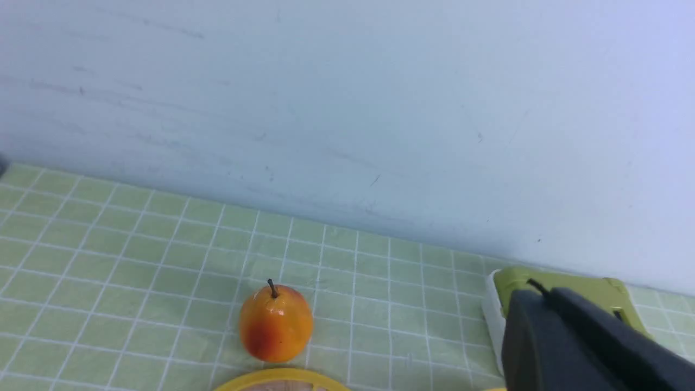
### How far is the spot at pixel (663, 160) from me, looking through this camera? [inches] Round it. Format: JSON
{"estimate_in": 24}

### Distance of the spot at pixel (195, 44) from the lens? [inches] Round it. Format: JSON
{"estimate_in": 21}

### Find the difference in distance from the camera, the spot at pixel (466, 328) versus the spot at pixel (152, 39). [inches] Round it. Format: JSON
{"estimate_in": 4}

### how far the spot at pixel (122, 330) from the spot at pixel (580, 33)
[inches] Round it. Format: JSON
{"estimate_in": 22}

